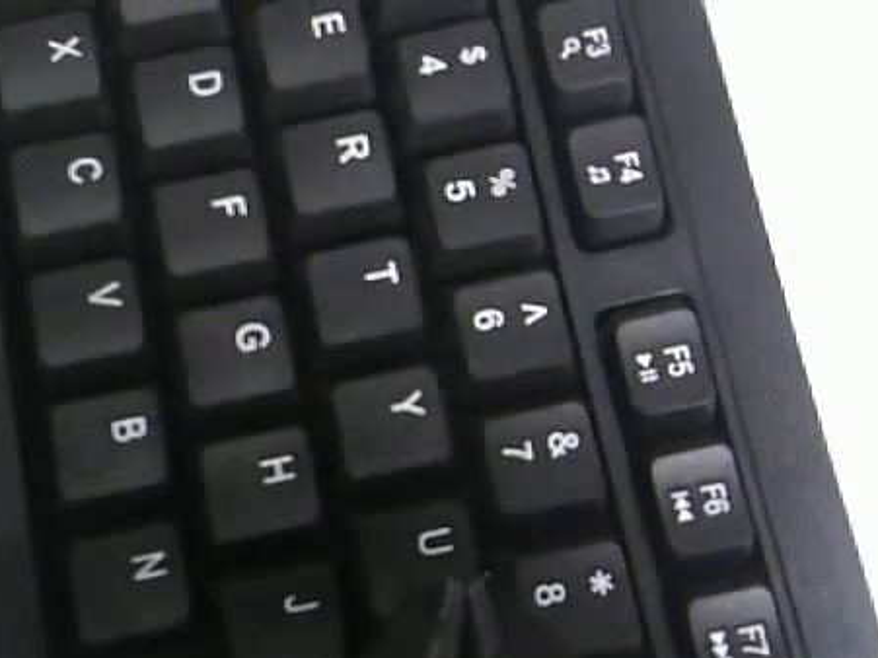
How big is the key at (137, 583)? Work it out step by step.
True size ~ 1.5 cm
Edge pixels: (72, 596), (185, 574)
Size in pixels = sqrt((185 - 72)**2 + (596 - 574)**2) = 115 px
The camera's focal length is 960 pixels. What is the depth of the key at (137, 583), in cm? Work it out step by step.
Depth = focal length * true size / size in pixels = 960 * 1.5 / 115 = 12.5 cm
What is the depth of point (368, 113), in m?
0.137
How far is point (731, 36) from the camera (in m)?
0.159
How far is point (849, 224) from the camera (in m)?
0.155
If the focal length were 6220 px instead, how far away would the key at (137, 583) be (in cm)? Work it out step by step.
Depth = focal length * true size / size in pixels = 6220 * 1.5 / 115 = 81.1 cm
